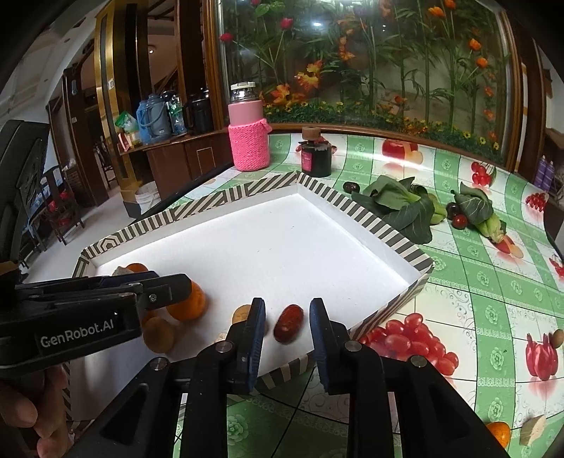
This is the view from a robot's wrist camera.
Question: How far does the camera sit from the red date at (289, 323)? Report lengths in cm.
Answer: The red date at (289, 323) has a depth from the camera of 14.6 centimeters.

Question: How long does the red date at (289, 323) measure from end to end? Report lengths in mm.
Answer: From one end to the other, the red date at (289, 323) is roughly 31 millimeters.

